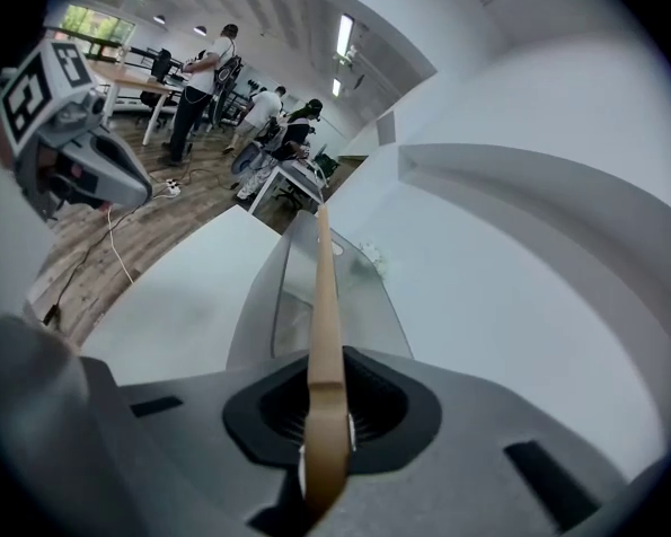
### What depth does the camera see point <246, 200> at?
6.7 ft.

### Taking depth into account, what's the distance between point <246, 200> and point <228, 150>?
6.1 ft.

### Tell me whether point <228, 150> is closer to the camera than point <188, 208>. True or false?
False.

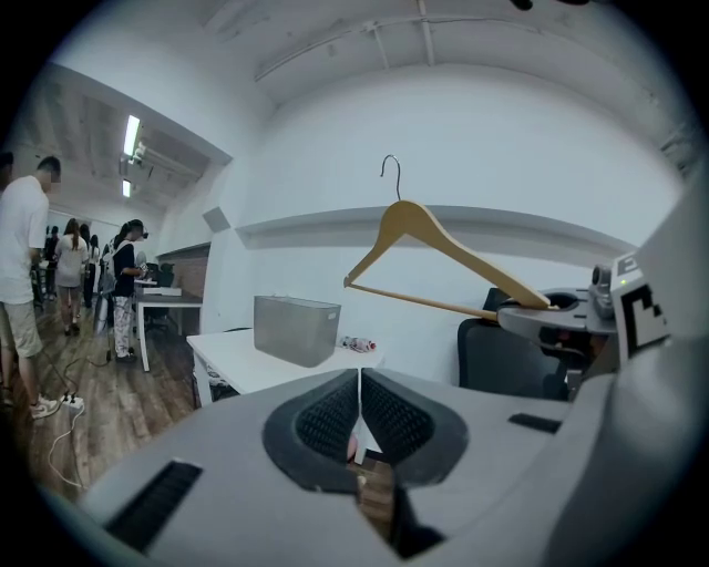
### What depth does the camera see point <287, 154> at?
3.4 ft.

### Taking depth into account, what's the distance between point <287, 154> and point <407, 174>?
3.2 ft.

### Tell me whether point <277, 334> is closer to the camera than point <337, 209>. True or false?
True.

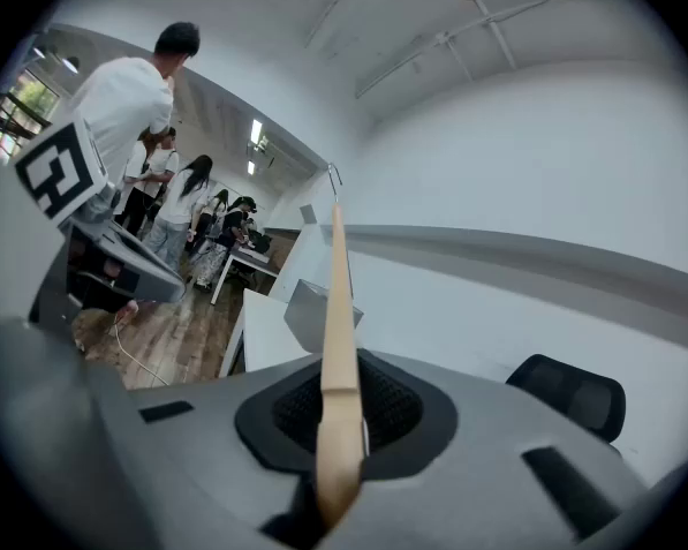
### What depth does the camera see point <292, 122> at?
4.4 ft.

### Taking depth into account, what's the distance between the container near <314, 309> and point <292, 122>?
6.0 ft.

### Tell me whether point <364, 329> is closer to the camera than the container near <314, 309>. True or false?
False.

